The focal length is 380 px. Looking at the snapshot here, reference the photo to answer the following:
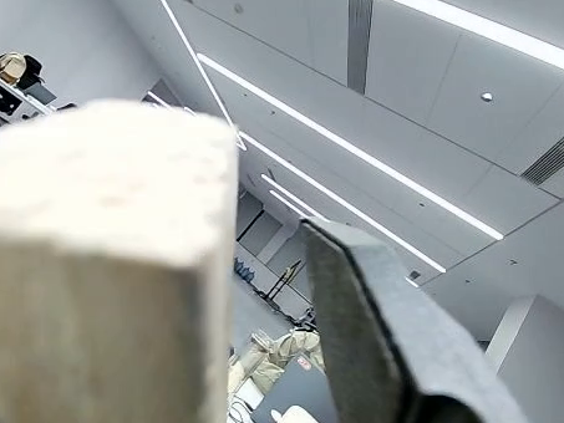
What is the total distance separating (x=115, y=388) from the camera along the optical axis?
0.161 feet

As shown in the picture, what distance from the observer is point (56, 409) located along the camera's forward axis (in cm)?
5.0

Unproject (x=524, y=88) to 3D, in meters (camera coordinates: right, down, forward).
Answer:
(1.264, -0.642, 2.153)

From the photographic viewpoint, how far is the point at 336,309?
0.260 ft

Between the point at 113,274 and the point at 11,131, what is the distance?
3.4 centimetres

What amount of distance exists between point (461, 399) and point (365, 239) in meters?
0.03

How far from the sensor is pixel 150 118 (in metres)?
0.07

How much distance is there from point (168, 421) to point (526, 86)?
2540 millimetres

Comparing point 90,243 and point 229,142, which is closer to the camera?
point 90,243

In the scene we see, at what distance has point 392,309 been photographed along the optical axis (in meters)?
0.07

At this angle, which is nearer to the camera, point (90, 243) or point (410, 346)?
point (90, 243)

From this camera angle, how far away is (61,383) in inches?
1.89

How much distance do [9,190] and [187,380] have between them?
0.04m

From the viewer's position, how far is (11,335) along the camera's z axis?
4.5cm

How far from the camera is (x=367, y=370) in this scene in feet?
0.22

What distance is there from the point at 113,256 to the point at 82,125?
0.03 m

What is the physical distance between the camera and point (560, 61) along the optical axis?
1860 mm

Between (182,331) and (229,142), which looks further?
(229,142)

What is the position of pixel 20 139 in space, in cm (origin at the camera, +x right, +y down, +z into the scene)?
(-4.0, -1.1, 5.5)

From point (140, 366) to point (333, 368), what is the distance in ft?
0.16

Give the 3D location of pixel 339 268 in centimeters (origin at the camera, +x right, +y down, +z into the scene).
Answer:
(1.1, 1.1, 7.6)
